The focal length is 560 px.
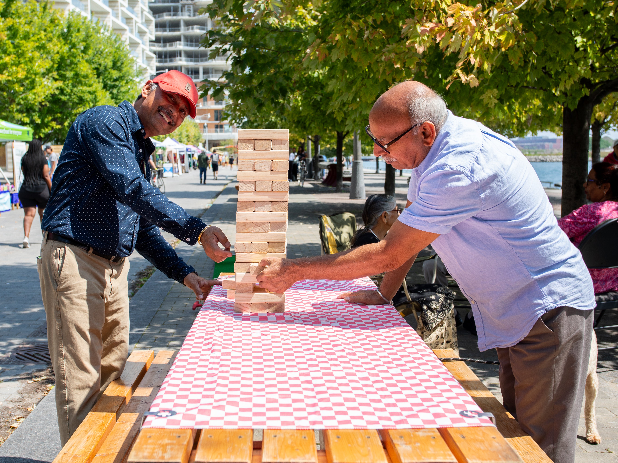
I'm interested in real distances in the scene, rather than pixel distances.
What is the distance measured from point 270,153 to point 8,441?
255 cm

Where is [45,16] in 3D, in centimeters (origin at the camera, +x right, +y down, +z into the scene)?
(-1461, -1193, 3116)

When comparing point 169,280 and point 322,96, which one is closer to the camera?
point 169,280

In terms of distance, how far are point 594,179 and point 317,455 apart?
390cm

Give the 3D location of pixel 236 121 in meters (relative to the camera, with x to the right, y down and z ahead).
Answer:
(-1.53, -2.32, 11.79)

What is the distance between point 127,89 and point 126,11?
46.6 metres

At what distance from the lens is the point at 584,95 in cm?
728

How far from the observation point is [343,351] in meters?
2.21

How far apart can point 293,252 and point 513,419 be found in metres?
8.20

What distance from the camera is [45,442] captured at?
3.56 meters

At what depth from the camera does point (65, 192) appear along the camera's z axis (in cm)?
263

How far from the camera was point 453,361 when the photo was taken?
3.09m

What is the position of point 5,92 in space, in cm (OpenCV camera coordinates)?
(-1395, -639, 2587)

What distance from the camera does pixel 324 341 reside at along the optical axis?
2.32 metres

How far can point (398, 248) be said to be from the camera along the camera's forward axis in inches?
85.2

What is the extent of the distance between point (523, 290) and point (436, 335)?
1.81 metres

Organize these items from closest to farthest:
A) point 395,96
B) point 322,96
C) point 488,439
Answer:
point 488,439 → point 395,96 → point 322,96

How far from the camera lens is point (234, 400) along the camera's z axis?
5.83ft

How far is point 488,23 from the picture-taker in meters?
4.73

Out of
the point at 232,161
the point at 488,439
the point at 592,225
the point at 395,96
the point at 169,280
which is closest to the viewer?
the point at 488,439

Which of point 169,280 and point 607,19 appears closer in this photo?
point 607,19

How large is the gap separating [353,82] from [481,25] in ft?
8.75

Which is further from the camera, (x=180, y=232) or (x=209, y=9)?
(x=209, y=9)
